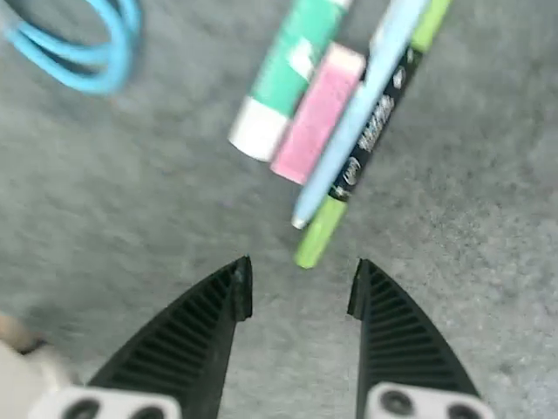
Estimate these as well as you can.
range the green marker @ (318, 236) to the pink eraser @ (318, 113): 2.4 in.
straight-line distance the green-and-white glue stick @ (293, 71) to the light blue pen @ (342, 144): 1.6 in.
the pink eraser @ (318, 113) distance from lens: 6.7 in.
the spot at (528, 197)–the spot at (384, 199) distance: 3.0 in.
